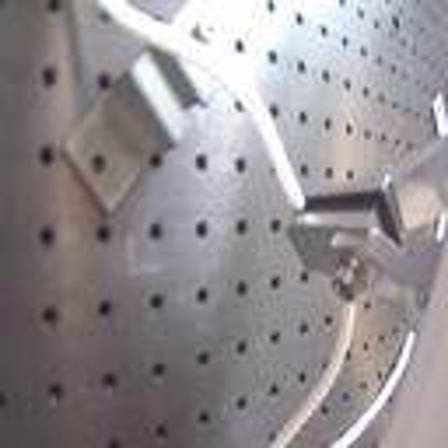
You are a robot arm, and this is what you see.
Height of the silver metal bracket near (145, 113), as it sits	1 inch
